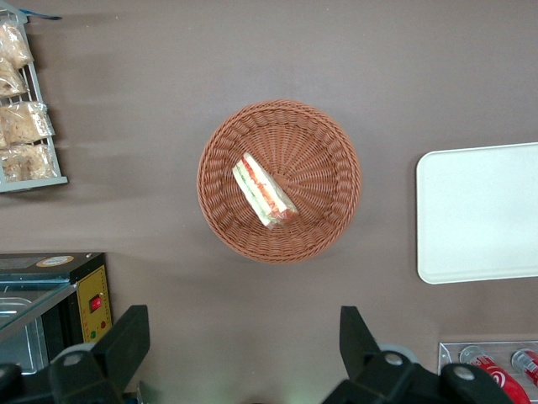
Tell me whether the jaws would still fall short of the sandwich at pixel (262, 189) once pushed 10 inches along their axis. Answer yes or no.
Yes

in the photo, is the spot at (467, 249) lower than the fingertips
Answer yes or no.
No

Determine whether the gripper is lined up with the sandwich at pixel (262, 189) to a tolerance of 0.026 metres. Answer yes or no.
Yes

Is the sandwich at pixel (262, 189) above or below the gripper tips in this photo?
Above

